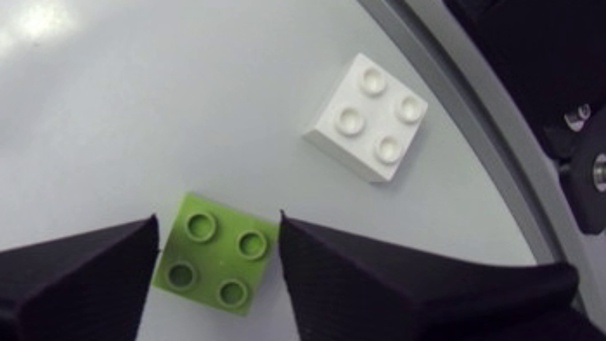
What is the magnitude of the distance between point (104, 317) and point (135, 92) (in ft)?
0.286

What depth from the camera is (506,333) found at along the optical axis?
47mm

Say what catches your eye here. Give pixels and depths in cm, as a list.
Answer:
- white brick (367, 116): 12.8 cm
- lime green duplo brick (219, 253): 11.7 cm

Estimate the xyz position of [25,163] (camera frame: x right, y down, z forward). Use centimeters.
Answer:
(-10.0, 0.0, 11.7)

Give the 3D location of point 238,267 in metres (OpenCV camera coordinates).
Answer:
(-0.019, 0.031, 0.119)

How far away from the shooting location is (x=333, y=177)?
14.5cm

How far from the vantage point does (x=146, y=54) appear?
13.0cm

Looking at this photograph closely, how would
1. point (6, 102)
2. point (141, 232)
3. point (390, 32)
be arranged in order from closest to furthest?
1. point (141, 232)
2. point (6, 102)
3. point (390, 32)

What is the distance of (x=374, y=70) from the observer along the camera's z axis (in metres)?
0.126

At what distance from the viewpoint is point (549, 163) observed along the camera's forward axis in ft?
0.411

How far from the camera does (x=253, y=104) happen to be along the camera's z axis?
13.9cm

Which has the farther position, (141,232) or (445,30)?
(445,30)

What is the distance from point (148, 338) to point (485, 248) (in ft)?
0.470

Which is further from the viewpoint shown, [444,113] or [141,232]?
[444,113]

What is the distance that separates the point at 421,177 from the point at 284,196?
0.185 feet

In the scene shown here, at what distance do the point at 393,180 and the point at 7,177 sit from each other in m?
0.147

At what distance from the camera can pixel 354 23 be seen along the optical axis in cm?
15.0

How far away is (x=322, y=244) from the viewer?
0.081 metres
